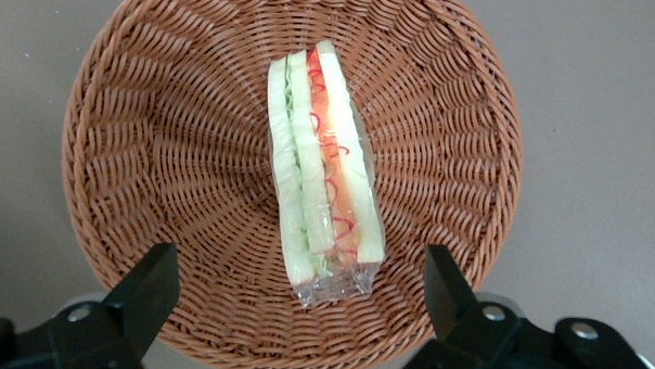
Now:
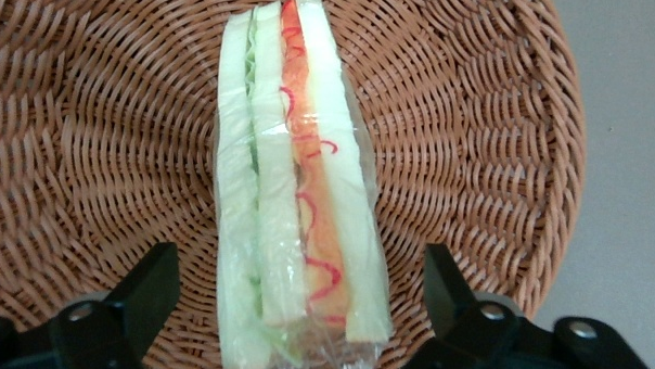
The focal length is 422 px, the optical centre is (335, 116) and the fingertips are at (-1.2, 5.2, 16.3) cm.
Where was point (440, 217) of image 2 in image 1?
[426, 200]
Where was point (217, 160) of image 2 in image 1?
[273, 161]
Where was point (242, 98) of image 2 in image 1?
[285, 120]
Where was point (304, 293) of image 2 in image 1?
[333, 233]
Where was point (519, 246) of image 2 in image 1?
[481, 218]
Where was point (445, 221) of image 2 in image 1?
[430, 203]
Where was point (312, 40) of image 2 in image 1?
[330, 79]
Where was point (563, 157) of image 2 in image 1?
[506, 153]
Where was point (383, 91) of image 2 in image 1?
[380, 110]
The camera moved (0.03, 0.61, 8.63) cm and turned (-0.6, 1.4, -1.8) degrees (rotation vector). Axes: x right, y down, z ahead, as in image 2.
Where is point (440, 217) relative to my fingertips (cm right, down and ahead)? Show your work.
Match in image 1: (426, 200)
Lens distortion: small
Corrected for the turn = (426, 200) rotated by (0.6, -1.4, 1.8) degrees = (413, 198)
Shift in x = 413 - 440 = -27 px
Pixels from centre = 413 - 335 = 78 px
Depth = (focal length × move right - pixels from centre × move ahead) / shift = (422 × 0.03 - 78 × 8.63) / (-27) = (12.66 - 673.14) / (-27) = -660.48 / (-27) = 24.5 cm
Right of the camera = (x - centre x) × depth / focal length = (440 - 335) × 24.5 / 422 = 6.1 cm
Down from the camera = (y - centre y) × depth / focal length = (217 - 116) × 24.5 / 422 = 5.9 cm
From the fingertips = (right, down, depth) - fingertips = (6.1, 5.9, 24.5) - (-1.2, 5.2, 16.3) = (7.3, 0.7, 8.2) cm
Would closing now pinch that exact spot? no
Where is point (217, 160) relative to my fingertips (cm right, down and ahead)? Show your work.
Match in image 1: (273, 161)
Lens distortion: small
Corrected for the turn = (273, 161) rotated by (0.6, -1.4, 1.8) degrees = (261, 155)
Shift in x = 261 - 217 = 44 px
Pixels from centre = 261 - 335 = -74 px
Depth = (focal length × move right - pixels from centre × move ahead) / shift = (422 × 0.03 - (-74) × 8.63) / 44 = (12.66 - (-638.62)) / 44 = 651.28 / 44 = 14.8 cm
Right of the camera = (x - centre x) × depth / focal length = (217 - 335) × 14.8 / 422 = -4.1 cm
Down from the camera = (y - centre y) × depth / focal length = (160 - 116) × 14.8 / 422 = 1.5 cm
From the fingertips = (right, down, depth) - fingertips = (-4.1, 1.5, 14.8) - (-1.2, 5.2, 16.3) = (-2.9, -3.7, -1.5) cm
Would closing now pinch that exact spot? no
